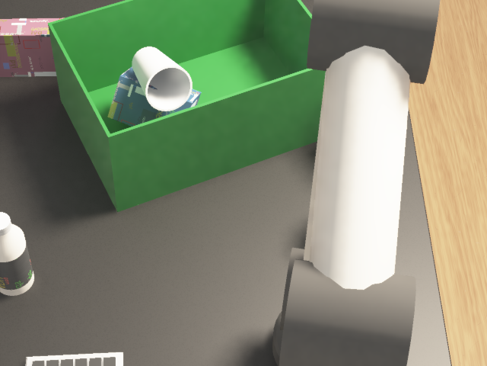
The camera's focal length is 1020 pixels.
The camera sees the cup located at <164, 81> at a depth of 1.58 metres.
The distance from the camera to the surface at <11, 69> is 1.72 metres.
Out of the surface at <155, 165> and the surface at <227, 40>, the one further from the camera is the surface at <227, 40>.
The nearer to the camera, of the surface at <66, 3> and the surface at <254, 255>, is the surface at <254, 255>.
